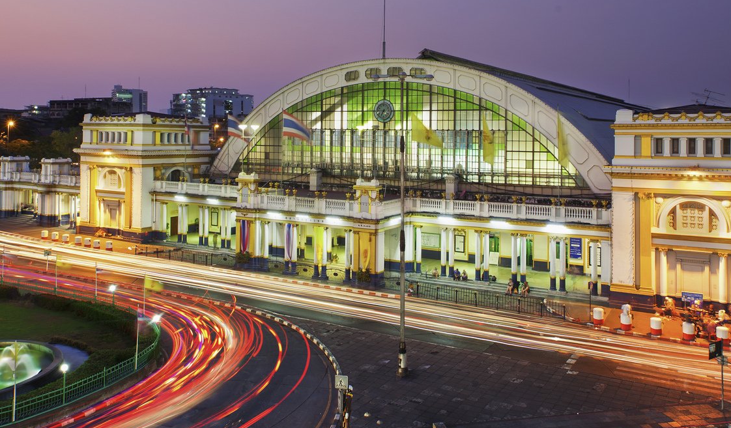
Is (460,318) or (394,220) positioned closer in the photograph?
(460,318)

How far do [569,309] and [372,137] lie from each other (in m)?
29.6

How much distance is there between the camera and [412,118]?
5141 centimetres

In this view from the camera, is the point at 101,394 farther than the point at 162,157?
No

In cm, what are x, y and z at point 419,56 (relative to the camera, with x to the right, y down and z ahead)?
(563, -1585, 5832)

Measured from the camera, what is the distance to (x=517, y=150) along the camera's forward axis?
51.1 meters

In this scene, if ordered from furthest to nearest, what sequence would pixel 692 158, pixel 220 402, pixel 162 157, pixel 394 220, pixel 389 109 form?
pixel 162 157 → pixel 389 109 → pixel 394 220 → pixel 692 158 → pixel 220 402

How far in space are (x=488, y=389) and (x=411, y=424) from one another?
4.60 metres

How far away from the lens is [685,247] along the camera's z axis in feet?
117

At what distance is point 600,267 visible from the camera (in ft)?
138

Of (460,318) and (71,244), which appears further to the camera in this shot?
(71,244)

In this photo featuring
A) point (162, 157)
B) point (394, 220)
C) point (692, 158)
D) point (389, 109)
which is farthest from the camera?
point (162, 157)

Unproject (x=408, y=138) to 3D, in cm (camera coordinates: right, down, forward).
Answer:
(440, -740, 5691)

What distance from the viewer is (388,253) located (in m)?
49.7

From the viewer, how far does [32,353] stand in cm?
3074

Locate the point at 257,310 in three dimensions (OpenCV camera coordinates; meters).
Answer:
(-6.52, 5.90, 37.85)

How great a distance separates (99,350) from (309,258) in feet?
82.5

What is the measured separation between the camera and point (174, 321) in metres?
35.7

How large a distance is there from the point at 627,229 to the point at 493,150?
634 inches

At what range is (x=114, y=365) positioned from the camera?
2723 cm

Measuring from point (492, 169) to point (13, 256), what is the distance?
43.5 metres

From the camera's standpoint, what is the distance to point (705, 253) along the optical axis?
1402 inches

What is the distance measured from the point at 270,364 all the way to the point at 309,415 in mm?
6157
